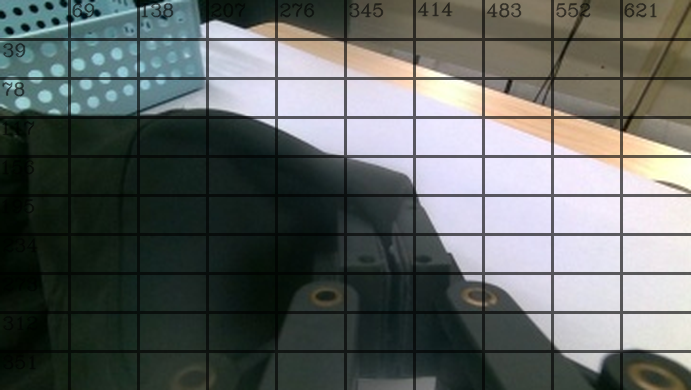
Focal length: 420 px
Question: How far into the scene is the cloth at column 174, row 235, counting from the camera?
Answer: around 11.6 centimetres

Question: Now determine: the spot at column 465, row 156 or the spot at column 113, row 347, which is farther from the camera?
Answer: the spot at column 465, row 156

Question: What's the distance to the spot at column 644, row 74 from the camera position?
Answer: around 119.3 centimetres

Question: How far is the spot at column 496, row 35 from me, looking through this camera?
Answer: around 136.5 centimetres

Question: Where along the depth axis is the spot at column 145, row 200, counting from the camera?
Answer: around 11.4 centimetres

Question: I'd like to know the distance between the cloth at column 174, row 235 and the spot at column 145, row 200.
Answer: around 1.2 centimetres

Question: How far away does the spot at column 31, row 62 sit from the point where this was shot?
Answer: around 28.6 centimetres

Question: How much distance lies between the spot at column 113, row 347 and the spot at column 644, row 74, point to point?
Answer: around 146.6 centimetres

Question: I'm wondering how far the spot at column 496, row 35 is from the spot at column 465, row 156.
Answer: around 122.6 centimetres

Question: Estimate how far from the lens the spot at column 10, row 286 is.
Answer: around 18.0 centimetres

